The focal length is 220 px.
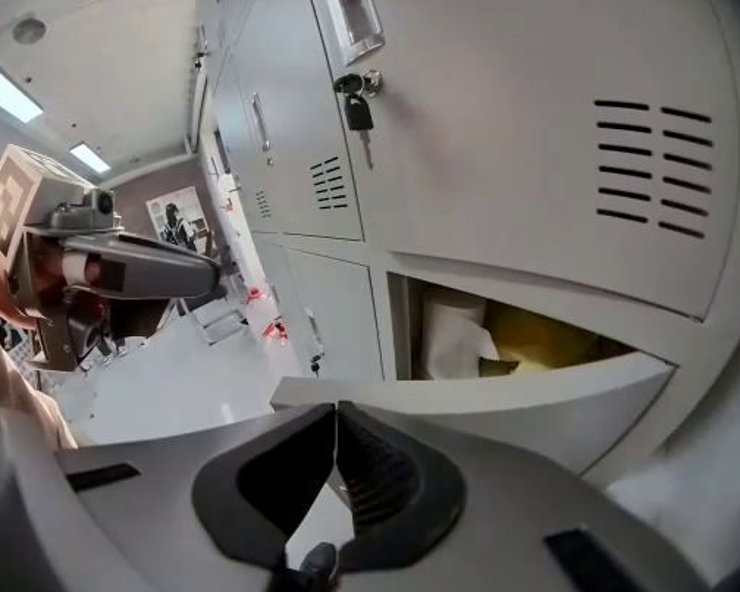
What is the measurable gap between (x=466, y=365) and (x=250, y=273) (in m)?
1.609

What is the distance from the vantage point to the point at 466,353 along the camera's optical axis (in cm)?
32.4

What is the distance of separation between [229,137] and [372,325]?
2.002ft

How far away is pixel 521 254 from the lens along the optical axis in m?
0.128

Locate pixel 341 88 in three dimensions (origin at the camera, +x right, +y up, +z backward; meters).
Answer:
(-0.016, 0.146, -0.122)

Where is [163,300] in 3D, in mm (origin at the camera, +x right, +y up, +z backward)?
(-161, -4, -132)

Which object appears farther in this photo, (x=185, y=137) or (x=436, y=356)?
(x=185, y=137)

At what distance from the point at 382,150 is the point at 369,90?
48 millimetres

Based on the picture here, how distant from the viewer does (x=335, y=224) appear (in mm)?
279

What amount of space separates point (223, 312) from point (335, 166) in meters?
2.412

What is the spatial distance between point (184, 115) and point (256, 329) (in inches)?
128.28

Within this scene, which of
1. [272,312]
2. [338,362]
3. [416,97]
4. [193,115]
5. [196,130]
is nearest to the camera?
[416,97]

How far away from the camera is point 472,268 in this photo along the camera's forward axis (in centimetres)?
16.6

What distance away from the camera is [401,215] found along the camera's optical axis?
0.587 feet

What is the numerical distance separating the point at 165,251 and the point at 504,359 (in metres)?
0.398

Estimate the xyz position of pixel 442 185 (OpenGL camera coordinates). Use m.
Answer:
(0.051, 0.075, -0.143)

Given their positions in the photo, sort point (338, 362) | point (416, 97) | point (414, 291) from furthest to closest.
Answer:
1. point (338, 362)
2. point (414, 291)
3. point (416, 97)

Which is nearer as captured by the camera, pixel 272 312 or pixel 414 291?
pixel 414 291

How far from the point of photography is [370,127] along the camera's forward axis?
126mm

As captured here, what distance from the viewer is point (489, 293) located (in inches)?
6.44

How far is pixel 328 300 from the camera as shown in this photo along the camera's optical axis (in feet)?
1.323

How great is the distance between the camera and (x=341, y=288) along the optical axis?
1.132ft

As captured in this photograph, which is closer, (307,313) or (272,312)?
(307,313)
